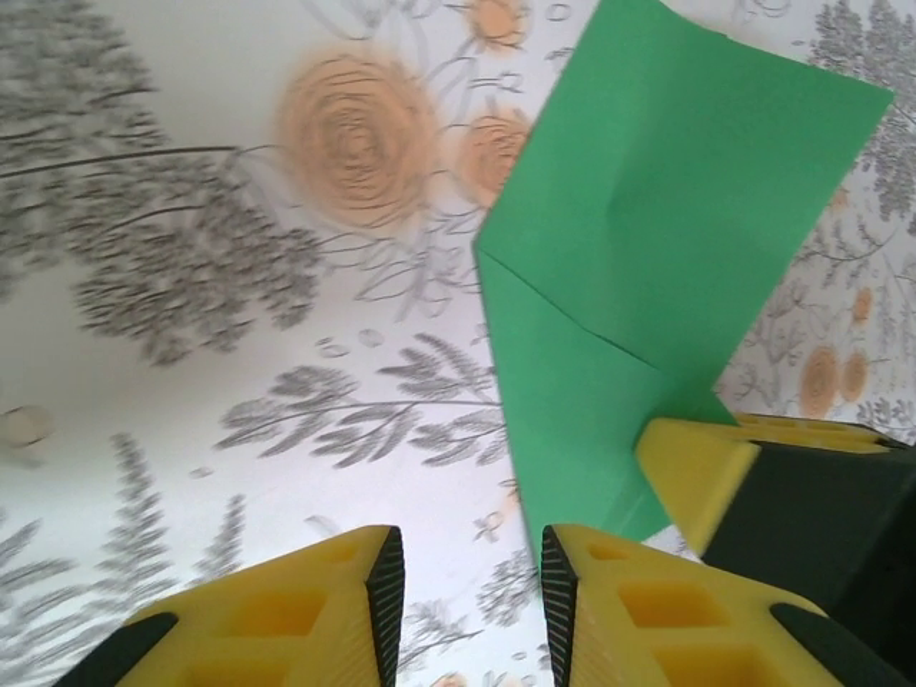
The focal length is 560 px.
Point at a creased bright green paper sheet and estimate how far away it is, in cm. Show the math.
Pixel: (689, 153)
Edges: (521, 496), (745, 47)
Size in the image = sqrt((745 - 521)^2 + (496 - 47)^2) = 502 px
Physical size ≈ 15.1 cm
Depth = focal length * physical size / size in the image = 560 * 15.1 / 502 = 16.8 cm
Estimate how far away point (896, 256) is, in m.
0.314
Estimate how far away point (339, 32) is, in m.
0.127
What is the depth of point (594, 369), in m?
0.182
